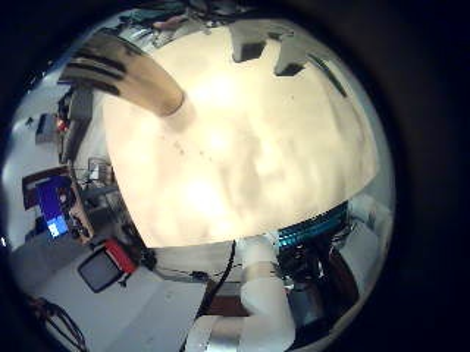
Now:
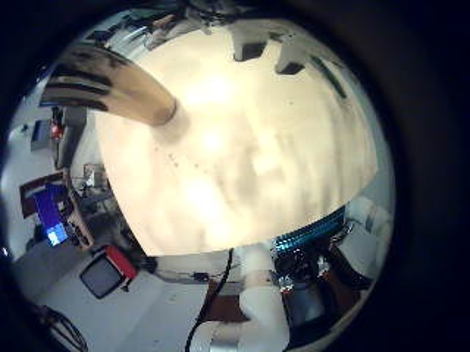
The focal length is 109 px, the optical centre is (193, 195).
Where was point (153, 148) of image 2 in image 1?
[159, 137]
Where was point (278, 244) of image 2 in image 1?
[280, 239]
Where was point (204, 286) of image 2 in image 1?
[203, 285]
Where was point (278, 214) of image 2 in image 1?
[281, 205]
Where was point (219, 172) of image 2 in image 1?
[223, 160]
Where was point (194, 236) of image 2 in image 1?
[196, 226]
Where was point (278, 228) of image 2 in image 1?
[281, 219]
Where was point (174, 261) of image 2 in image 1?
[173, 260]
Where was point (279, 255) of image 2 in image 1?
[281, 251]
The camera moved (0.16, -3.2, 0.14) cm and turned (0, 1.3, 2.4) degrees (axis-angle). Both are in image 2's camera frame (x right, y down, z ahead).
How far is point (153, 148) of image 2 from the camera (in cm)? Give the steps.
Same point in image 1: (159, 137)
Lens distortion: too large to triangulate
Depth by eye ≈ 28.5 cm
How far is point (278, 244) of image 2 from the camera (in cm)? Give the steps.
Same point in image 1: (280, 239)
Lens distortion: too large to triangulate
Depth by eye ≈ 29.1 cm
